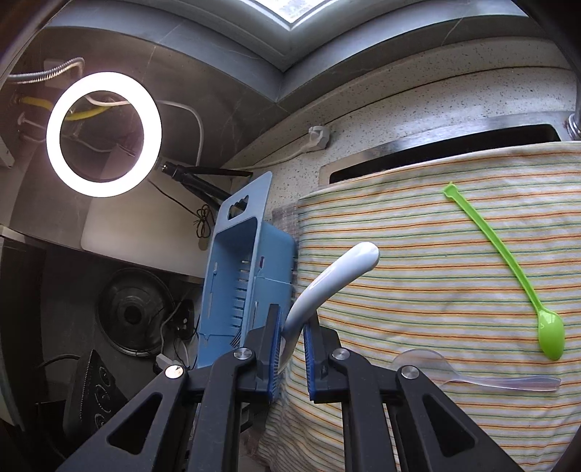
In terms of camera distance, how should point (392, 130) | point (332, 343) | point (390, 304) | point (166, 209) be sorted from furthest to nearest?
1. point (166, 209)
2. point (392, 130)
3. point (390, 304)
4. point (332, 343)

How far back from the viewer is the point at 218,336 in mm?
368

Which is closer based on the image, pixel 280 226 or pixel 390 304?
pixel 390 304

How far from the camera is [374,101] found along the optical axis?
0.269m

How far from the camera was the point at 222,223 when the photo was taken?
36.4 centimetres

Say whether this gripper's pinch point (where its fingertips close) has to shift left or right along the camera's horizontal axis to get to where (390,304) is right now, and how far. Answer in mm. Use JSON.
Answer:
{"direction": "right", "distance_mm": 82}

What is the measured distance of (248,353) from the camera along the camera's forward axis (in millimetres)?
77

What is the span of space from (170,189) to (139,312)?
0.401 metres

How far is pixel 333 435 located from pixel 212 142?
0.550m

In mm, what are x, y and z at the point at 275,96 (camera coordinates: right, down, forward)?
(-29, -269, 319)

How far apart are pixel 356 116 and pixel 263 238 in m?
0.240

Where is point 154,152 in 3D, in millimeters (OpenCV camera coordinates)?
(-236, -172, 307)

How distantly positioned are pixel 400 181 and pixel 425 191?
2.7cm

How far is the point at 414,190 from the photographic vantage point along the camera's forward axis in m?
0.176

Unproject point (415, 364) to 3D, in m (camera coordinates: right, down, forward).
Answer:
(0.098, 0.089, 0.142)

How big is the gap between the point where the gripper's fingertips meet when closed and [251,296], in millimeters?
116

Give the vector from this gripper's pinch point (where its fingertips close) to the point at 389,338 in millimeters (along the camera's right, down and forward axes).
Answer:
(81, 36, 38)

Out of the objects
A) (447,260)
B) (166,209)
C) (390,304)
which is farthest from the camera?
(166,209)

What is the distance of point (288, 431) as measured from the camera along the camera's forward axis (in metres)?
0.208

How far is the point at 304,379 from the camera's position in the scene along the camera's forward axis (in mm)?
213

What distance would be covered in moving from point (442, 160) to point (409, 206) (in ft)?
0.179

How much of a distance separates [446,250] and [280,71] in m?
0.425

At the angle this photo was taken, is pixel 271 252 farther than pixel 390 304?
Yes

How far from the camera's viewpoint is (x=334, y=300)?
21.7 centimetres

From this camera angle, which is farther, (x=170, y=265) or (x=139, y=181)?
(x=170, y=265)

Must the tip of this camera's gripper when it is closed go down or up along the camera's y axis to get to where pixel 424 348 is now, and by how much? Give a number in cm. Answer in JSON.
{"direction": "down", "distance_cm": 3.9}

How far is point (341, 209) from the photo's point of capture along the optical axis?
0.774 ft
